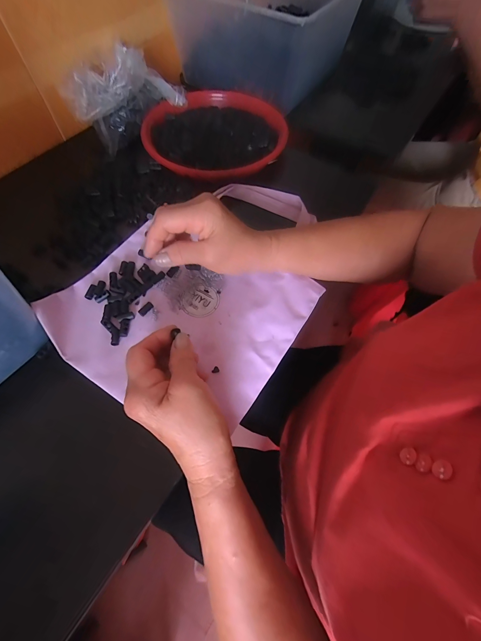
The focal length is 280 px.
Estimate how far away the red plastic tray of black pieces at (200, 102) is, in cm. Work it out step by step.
Opposite edges: (140, 135), (288, 135)
Physical span: about 24.6 cm
Span in pixels = 288 - 140 = 148 px
Depth = focal length * physical span / span in pixels = 280 * 24.6 / 148 = 46.5 cm
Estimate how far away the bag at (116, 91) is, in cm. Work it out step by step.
Opposite edges: (80, 121), (153, 68)
Physical span: about 14.6 cm
Span in pixels = sqrt((153 - 80)^2 + (121 - 68)^2) = 90 px
Depth = focal length * physical span / span in pixels = 280 * 14.6 / 90 = 45.4 cm
